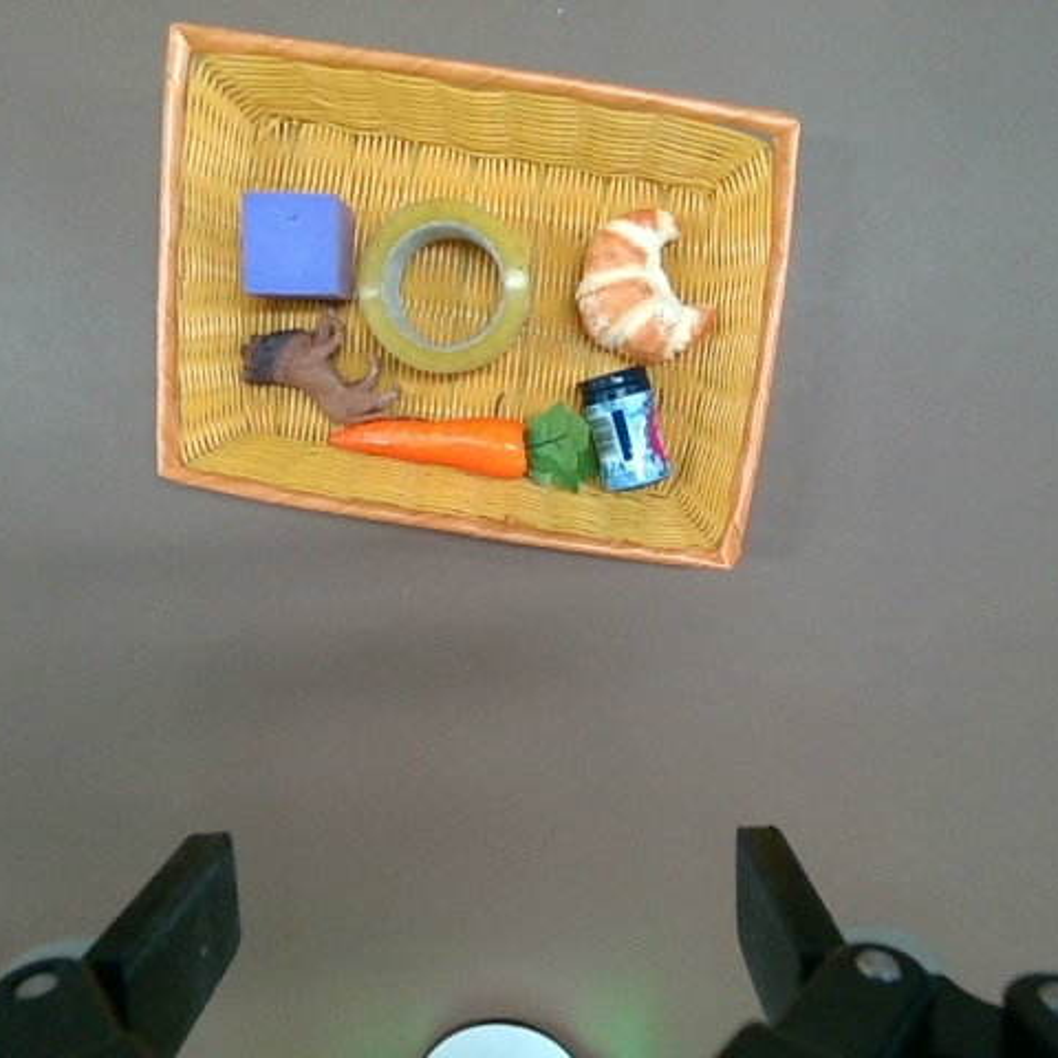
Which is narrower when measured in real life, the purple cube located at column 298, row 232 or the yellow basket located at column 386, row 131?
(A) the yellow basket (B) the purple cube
B
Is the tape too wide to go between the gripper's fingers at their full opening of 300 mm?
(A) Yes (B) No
B
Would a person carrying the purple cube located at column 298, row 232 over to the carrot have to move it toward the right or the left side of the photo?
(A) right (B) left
A
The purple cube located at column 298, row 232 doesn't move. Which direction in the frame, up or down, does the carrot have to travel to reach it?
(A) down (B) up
B
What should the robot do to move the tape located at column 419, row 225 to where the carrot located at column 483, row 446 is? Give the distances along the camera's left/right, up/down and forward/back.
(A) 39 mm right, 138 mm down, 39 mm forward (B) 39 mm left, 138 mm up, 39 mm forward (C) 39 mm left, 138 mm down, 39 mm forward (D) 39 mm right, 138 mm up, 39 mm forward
A
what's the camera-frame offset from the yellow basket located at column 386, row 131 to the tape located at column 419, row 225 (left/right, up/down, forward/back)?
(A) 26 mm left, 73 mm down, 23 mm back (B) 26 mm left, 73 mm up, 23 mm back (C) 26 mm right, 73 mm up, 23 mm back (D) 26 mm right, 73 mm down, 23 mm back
D
